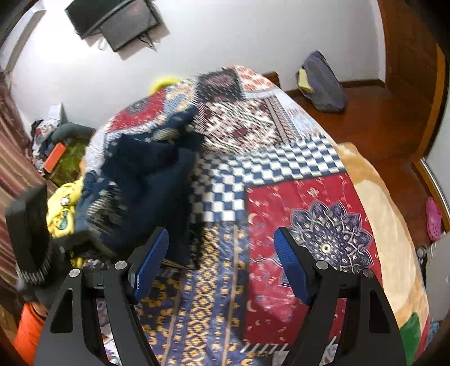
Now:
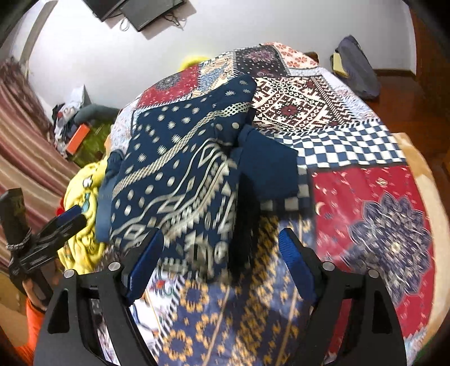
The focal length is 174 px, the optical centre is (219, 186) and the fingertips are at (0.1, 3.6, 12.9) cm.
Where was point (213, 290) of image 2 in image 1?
[168, 289]
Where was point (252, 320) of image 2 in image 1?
[200, 312]
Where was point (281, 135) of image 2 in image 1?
[227, 156]
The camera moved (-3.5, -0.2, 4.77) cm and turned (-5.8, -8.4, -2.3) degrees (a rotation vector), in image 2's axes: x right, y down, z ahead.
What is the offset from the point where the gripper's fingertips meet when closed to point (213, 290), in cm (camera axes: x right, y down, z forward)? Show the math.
Match in image 1: (168, 289)
Lens distortion: too large to triangulate
Estimated depth ≈ 16.6 cm
Right of the camera ≈ -0.7 cm
Down from the camera ≈ 11.4 cm
Offset = (right, down, depth) − fingertips = (-0.7, 11.4, 16.6) − (0.1, 3.6, 12.9) = (-0.8, 7.8, 3.7) cm
Is that point where the fingertips would close? no
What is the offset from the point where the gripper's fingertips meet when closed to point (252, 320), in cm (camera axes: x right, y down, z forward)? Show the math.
Match in image 1: (200, 312)
Lens distortion: too large to triangulate
Estimated depth ≈ 12.9 cm
Right of the camera ≈ 3.2 cm
Down from the camera ≈ 12.9 cm
Offset = (right, down, depth) − fingertips = (3.2, 12.9, 12.9) − (0.1, 3.6, 12.9) = (3.1, 9.3, 0.0) cm
Is that point where the fingertips would close? no
